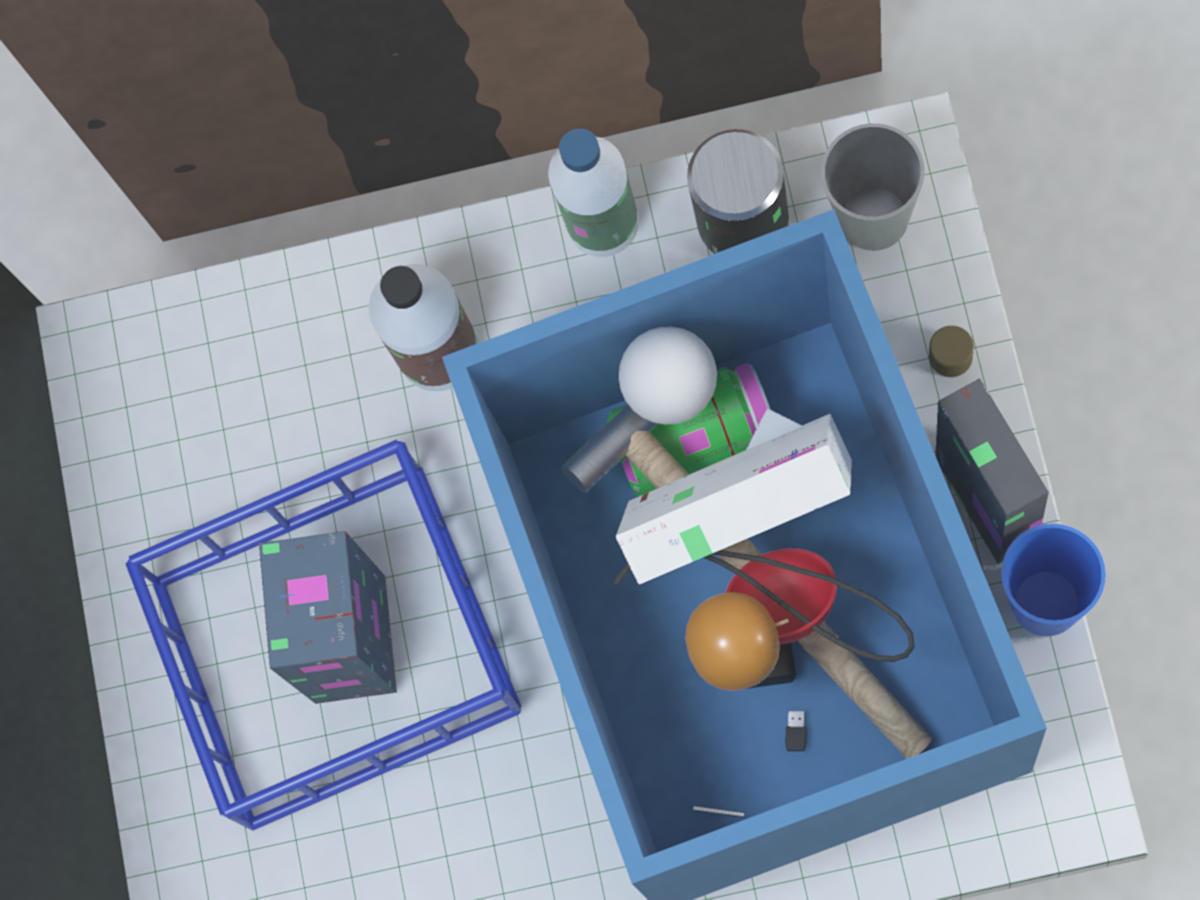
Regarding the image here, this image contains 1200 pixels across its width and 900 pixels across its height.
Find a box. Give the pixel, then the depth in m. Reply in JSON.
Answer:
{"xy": [735, 499], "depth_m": 1.870}

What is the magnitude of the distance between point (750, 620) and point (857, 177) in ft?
1.398

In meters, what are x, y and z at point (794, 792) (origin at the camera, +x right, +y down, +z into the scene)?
(0.148, 0.260, 2.052)

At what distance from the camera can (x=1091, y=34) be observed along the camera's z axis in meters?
2.871

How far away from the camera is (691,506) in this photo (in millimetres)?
1874

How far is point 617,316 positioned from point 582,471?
0.124 meters

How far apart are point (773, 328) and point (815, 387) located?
6.3 centimetres

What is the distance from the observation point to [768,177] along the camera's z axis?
2.065 meters

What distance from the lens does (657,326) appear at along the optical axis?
6.566 ft

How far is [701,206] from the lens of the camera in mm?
2069

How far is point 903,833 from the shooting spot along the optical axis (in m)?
2.038

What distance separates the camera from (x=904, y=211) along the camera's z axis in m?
2.058

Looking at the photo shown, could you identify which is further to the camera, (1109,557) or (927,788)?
(1109,557)

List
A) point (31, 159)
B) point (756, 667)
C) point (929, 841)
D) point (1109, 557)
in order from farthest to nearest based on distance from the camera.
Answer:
point (31, 159), point (1109, 557), point (929, 841), point (756, 667)

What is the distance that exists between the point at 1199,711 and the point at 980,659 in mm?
795

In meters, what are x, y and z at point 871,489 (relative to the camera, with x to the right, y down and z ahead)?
(0.211, 0.031, 2.105)

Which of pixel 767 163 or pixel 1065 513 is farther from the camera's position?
pixel 1065 513

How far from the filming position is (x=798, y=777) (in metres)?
2.054

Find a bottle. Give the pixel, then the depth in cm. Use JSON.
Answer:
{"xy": [420, 323], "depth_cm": 203.6}
